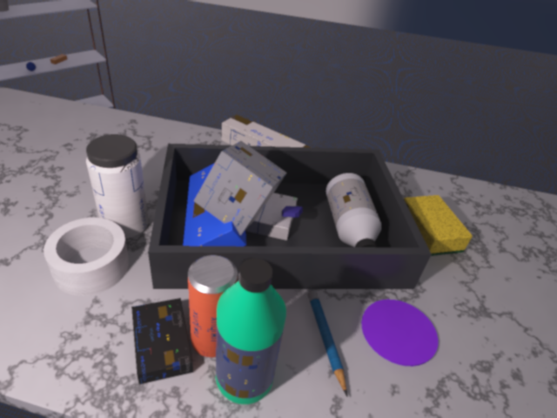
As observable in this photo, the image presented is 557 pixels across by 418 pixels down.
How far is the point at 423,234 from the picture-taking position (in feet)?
2.28

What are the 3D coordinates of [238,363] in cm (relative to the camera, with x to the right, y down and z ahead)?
(-4.0, 15.5, 42.0)

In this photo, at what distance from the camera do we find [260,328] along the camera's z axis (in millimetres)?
390

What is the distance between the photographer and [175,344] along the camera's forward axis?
0.49 m

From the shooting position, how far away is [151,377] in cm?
47.6

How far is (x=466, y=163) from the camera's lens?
2731mm

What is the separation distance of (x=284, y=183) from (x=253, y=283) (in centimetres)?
44.3

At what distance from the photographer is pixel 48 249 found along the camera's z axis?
1.810 ft

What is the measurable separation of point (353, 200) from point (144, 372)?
0.39 meters

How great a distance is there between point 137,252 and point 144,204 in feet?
0.24

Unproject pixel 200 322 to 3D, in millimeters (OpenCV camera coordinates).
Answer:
(-87, 127, 466)

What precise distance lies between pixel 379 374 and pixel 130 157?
427 mm

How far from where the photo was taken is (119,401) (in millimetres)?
461

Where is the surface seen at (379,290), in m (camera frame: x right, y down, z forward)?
(0.147, 0.119, 0.627)

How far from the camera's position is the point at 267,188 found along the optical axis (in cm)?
55.3

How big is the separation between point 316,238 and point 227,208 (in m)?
0.18

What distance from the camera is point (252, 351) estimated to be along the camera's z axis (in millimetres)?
403

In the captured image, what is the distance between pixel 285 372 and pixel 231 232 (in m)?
0.19
